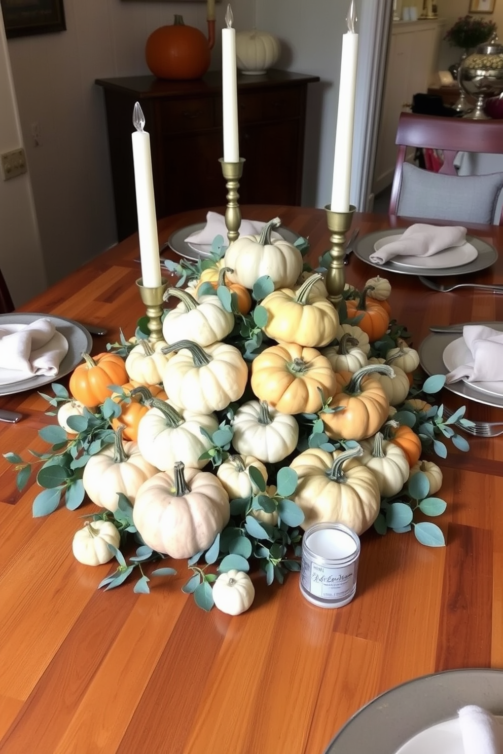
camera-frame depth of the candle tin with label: 1.06 meters
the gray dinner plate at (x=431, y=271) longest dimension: 0.29 meters
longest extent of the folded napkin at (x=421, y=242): 0.20 meters
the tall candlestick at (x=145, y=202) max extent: 0.24 meters
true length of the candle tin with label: 0.10 meters
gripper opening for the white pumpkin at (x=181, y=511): 0.11 meters
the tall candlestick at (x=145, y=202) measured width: 0.02 meters
